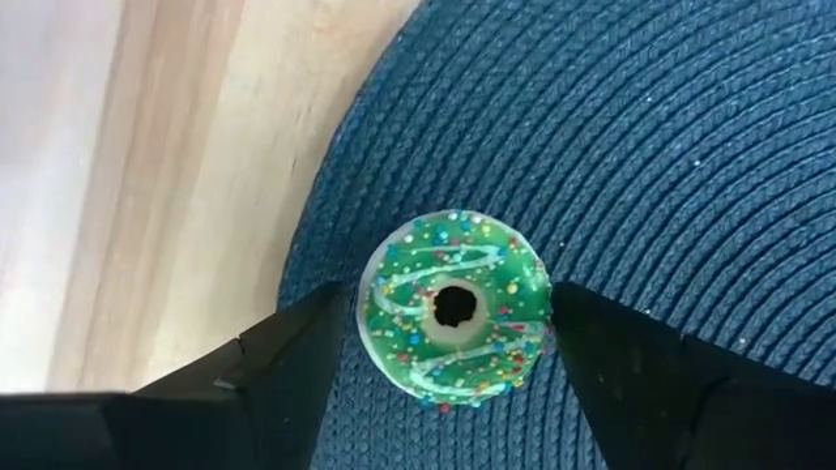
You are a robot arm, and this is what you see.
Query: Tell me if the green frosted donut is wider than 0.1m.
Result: no
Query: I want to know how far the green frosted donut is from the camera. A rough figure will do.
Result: ~0.11m
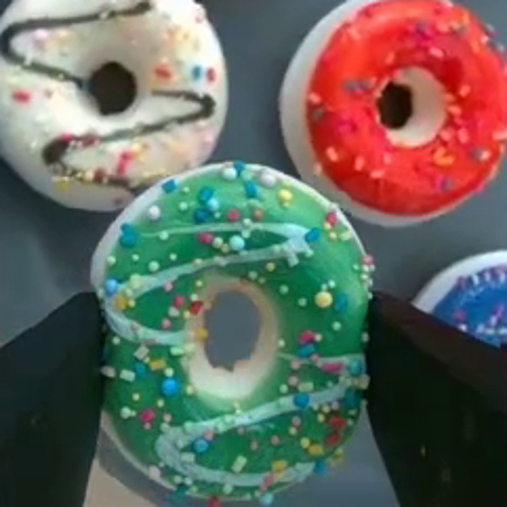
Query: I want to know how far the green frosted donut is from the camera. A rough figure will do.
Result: ~0.10m
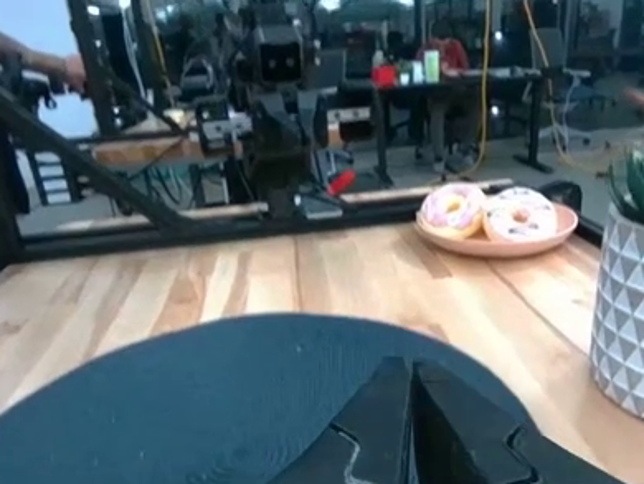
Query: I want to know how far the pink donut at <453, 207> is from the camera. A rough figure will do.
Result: ~0.66m
